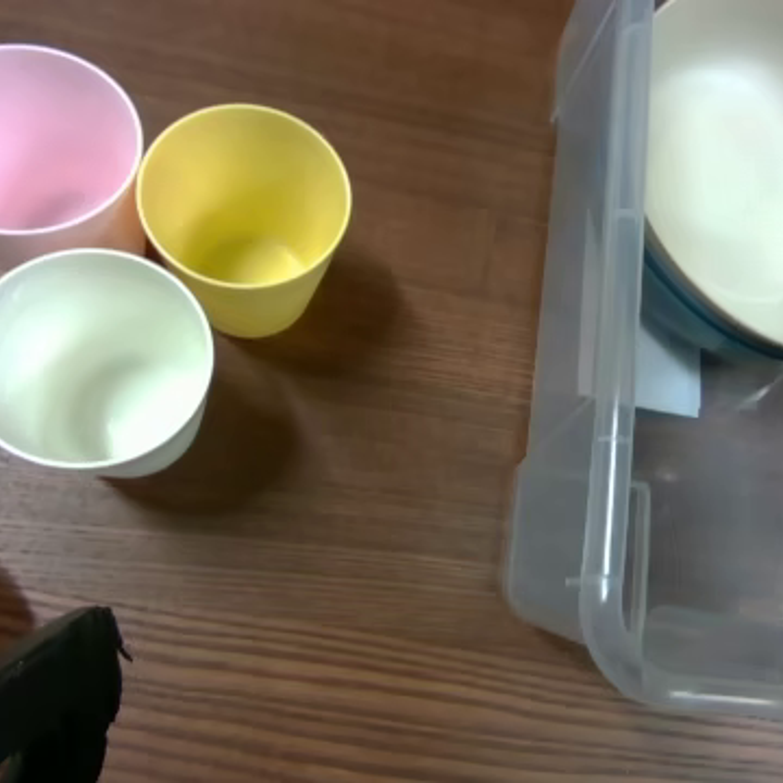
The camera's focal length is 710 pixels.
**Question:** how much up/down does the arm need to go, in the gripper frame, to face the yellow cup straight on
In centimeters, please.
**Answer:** Up by 2.1 cm.

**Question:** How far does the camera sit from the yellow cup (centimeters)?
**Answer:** 30.4 cm.

